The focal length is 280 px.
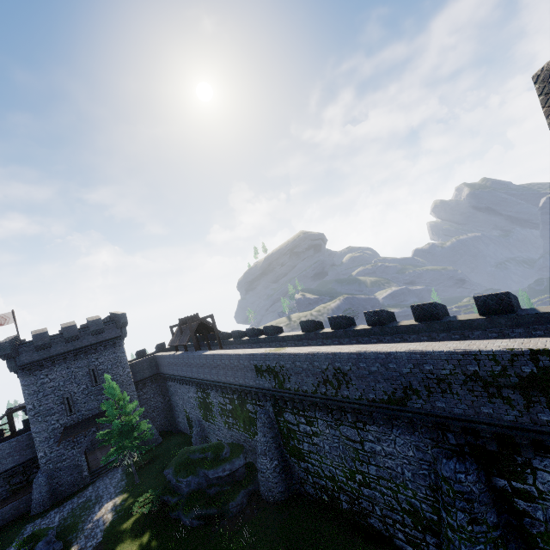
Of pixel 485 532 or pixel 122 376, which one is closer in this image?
pixel 485 532

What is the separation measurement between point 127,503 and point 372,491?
71.2ft

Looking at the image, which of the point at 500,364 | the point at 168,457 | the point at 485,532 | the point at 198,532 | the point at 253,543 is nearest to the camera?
the point at 500,364

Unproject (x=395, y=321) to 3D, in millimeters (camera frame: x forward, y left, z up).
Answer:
(16547, -7265, -2818)

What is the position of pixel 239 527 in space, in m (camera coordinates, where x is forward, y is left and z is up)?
(17.95, 2.33, -16.47)

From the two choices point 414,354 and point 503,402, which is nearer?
point 503,402

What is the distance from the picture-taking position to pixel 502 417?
30.3ft

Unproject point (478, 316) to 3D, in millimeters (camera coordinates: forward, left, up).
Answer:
(12875, -9515, -1951)

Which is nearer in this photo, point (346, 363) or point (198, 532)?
point (346, 363)

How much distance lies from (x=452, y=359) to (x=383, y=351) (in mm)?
2677

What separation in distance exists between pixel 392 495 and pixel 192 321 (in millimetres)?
22946

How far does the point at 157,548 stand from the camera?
18109 mm

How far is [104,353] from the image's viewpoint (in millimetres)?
33406

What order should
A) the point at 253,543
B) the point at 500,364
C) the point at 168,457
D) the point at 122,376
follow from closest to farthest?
the point at 500,364
the point at 253,543
the point at 168,457
the point at 122,376

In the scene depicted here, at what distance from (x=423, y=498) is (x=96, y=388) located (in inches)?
1341

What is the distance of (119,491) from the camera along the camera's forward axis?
26.0m

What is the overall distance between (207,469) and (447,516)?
1645cm

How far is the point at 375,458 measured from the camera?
14.1 meters

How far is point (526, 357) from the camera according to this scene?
848 centimetres

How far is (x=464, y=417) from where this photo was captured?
1007 cm

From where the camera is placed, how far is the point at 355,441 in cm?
1488

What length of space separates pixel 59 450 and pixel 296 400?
94.5 feet

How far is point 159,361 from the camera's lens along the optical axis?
123 feet
